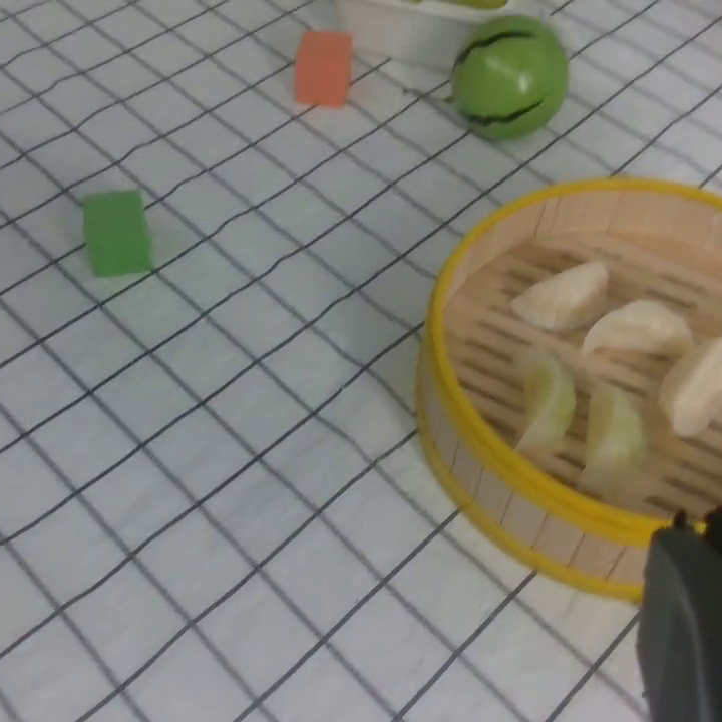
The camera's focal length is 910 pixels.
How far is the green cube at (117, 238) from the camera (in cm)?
54.4
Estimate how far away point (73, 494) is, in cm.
47.2
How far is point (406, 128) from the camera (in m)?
0.63
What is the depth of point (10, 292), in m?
0.55
